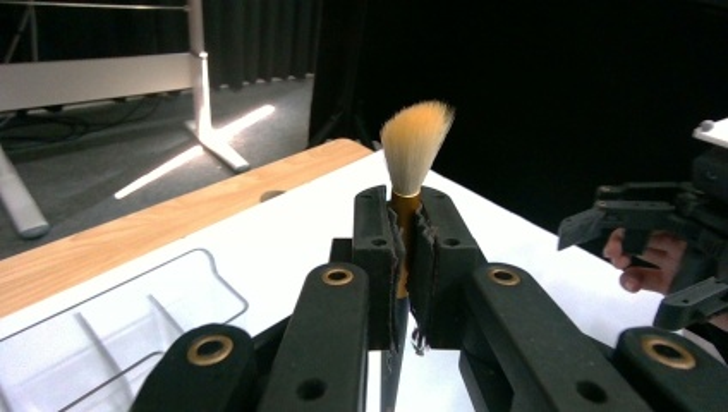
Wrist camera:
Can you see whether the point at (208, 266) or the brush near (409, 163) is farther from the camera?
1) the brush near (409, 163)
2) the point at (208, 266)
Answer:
2
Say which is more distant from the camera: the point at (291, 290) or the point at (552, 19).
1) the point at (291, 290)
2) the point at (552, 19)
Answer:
2
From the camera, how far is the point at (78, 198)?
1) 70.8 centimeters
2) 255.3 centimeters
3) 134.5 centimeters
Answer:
3
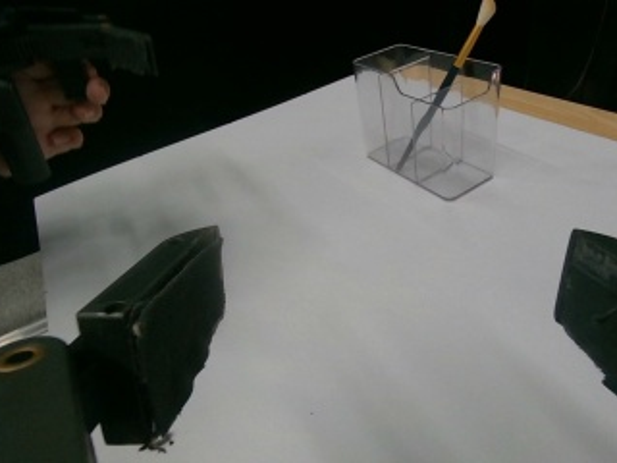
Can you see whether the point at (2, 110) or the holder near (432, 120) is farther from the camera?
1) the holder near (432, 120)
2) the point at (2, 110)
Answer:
1
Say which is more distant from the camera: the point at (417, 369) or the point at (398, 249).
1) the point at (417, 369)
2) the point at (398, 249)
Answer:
2
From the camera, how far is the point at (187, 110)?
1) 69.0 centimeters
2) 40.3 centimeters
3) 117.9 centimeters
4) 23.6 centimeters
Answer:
3
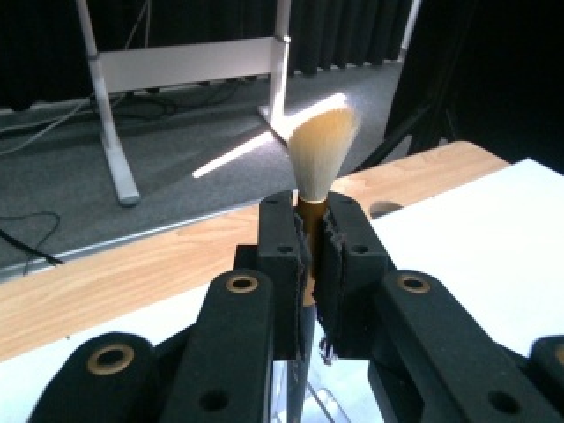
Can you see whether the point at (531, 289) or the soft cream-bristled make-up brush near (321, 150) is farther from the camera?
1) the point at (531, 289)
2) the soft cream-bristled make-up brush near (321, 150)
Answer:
1
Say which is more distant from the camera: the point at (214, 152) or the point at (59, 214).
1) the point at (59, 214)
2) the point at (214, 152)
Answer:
2
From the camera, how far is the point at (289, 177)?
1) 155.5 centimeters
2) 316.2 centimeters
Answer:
1
